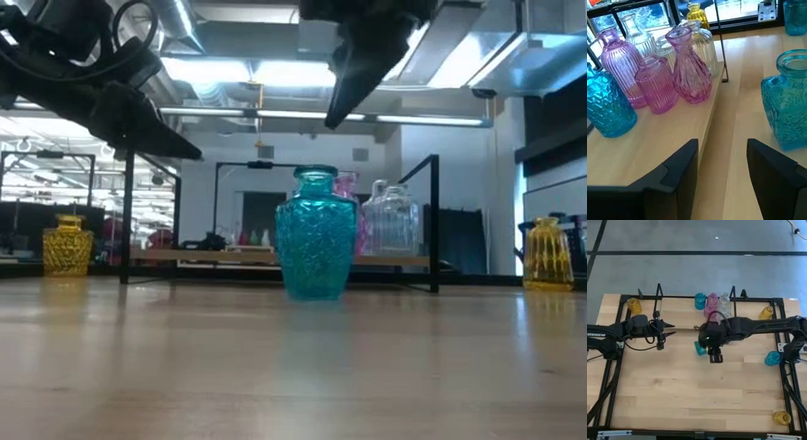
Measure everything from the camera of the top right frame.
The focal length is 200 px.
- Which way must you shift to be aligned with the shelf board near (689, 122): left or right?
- Left
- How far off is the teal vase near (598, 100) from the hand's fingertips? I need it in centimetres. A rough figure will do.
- 22 cm
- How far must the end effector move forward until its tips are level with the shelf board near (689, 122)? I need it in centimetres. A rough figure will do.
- 17 cm
